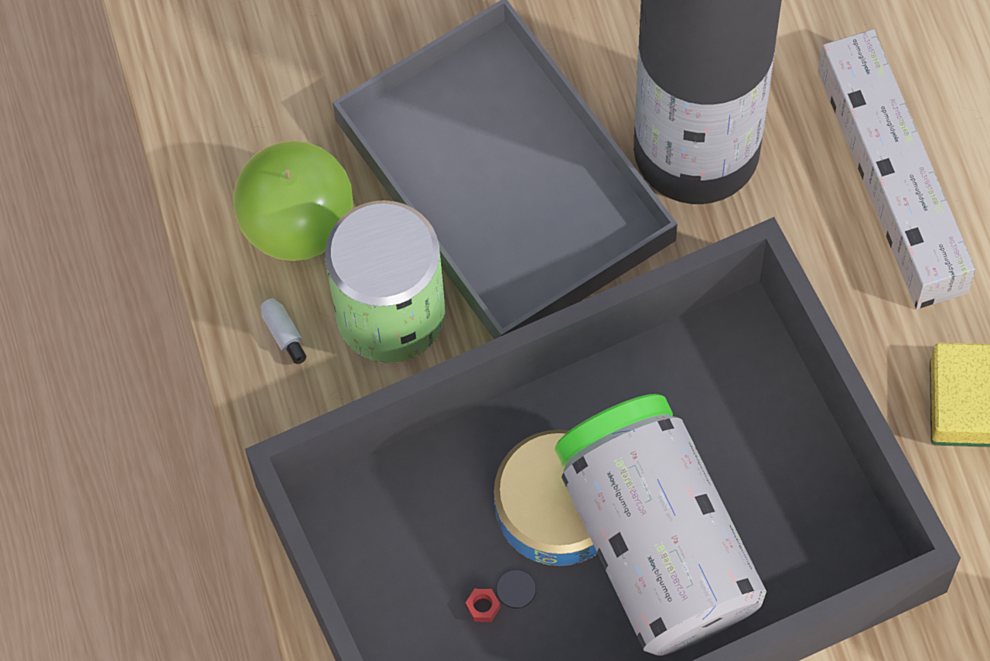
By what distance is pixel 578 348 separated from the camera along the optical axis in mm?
2027

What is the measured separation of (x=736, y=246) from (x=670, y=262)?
4.5cm

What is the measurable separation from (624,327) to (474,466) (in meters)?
0.14

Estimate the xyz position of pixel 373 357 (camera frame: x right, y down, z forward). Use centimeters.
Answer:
(-8.1, 1.8, 204.4)

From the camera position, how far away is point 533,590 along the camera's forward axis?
6.518 ft

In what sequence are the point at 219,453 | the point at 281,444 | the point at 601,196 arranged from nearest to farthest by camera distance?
the point at 281,444, the point at 601,196, the point at 219,453

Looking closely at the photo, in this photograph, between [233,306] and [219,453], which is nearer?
[233,306]

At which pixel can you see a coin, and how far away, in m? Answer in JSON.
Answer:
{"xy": [516, 589], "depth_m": 1.987}

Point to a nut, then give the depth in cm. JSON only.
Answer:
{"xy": [479, 595], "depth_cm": 198.1}

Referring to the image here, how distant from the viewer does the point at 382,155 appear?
82.98 inches

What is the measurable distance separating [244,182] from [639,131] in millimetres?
268

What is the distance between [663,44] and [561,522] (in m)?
0.32

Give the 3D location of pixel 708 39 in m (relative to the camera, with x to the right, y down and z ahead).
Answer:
(0.132, -0.179, 1.872)

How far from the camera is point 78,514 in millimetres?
2726

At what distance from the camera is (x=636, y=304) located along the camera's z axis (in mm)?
2001

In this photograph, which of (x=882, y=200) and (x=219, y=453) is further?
(x=219, y=453)

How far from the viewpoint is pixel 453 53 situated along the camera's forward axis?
2136mm

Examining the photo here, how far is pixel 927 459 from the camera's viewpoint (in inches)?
79.53

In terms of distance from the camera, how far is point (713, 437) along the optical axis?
2.03 metres
